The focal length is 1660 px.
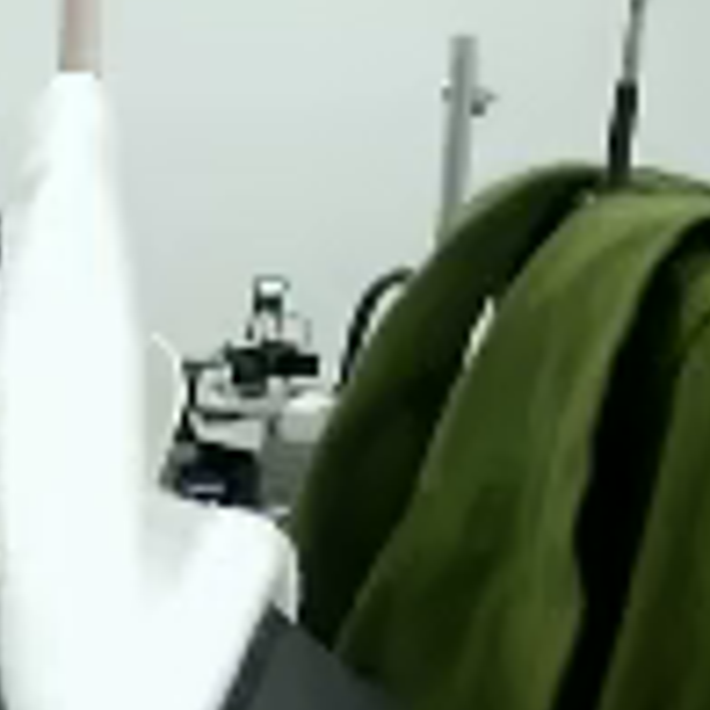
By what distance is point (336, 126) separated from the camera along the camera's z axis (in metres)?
2.568

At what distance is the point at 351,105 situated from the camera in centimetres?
256.2

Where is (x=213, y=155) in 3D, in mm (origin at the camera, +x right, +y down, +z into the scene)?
(-220, -313, 2605)

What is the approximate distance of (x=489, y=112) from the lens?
99.42 inches

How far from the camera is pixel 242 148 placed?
2596 mm

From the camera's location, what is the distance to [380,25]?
8.362ft

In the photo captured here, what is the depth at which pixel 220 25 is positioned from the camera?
8.518ft

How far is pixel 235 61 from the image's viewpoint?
2.594 m

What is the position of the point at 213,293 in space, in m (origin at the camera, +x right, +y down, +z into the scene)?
(-0.220, -0.097, 2.608)

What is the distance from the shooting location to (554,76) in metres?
2.508

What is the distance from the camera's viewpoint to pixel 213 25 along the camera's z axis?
260.0cm
